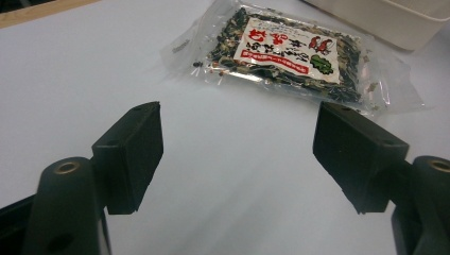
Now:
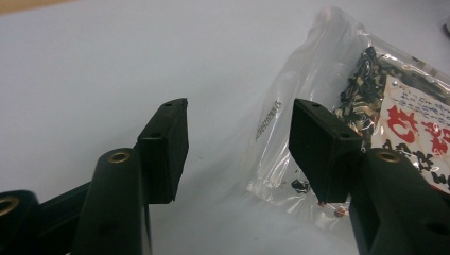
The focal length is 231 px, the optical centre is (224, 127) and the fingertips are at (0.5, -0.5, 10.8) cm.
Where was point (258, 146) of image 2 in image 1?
[175, 55]
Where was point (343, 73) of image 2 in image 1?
[224, 20]
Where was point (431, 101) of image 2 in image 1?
[276, 25]
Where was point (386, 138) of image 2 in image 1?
[247, 41]
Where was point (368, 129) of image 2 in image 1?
[237, 39]
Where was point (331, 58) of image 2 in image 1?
[216, 14]
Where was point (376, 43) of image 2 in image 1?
[246, 4]
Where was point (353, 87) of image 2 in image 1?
[229, 24]
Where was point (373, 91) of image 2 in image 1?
[240, 25]
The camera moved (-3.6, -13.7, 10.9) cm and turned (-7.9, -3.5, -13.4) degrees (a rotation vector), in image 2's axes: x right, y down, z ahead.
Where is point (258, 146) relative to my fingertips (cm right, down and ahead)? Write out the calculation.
Same point in image 1: (175, 55)
Lens distortion: small
Without the rotation = (175, 55) rotated by (7.9, 3.5, 13.4) degrees = (210, 11)
Disparity in y = 11 − 146 = -135 px
Pixels from centre = 11 − 127 = -116 px
Depth = (focal length × move down − pixels from centre × move ahead) / disparity = (231 × (-13.7) − (-116) × 10.9) / (-135) = (-3164.7 − (-1264.4)) / (-135) = -1900.3 / (-135) = 14.1 cm
Right of the camera = (x − centre x) × depth / focal length = (258 − 224) × 14.1 / 231 = 2.1 cm
Down from the camera = (y − centre y) × depth / focal length = (146 − 127) × 14.1 / 231 = 1.2 cm
From the fingertips = (right, down, depth) − fingertips = (2.1, 1.2, 14.1) − (0.5, -0.5, 10.8) = (1.6, 1.7, 3.3) cm
Between the fingers? no
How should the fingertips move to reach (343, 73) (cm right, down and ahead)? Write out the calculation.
Same point in image 1: (224, 20)
Lens distortion: small
Without the rotation = (224, 20) rotated by (7.9, 3.5, 13.4) degrees = (269, -17)
Disparity in y = -17 − 73 = -90 px
Pixels from centre = -17 − 127 = -144 px
Depth = (focal length × move down − pixels from centre × move ahead) / disparity = (231 × (-13.7) − (-144) × 10.9) / (-90) = (-3164.7 − (-1569.6)) / (-90) = -1595.1 / (-90) = 17.7 cm
Right of the camera = (x − centre x) × depth / focal length = (343 − 224) × 17.7 / 231 = 9.1 cm
Down from the camera = (y − centre y) × depth / focal length = (73 − 127) × 17.7 / 231 = -4.1 cm
From the fingertips = (right, down, depth) − fingertips = (9.1, -4.1, 17.7) − (0.5, -0.5, 10.8) = (8.6, -3.6, 6.9) cm
Between the fingers? no
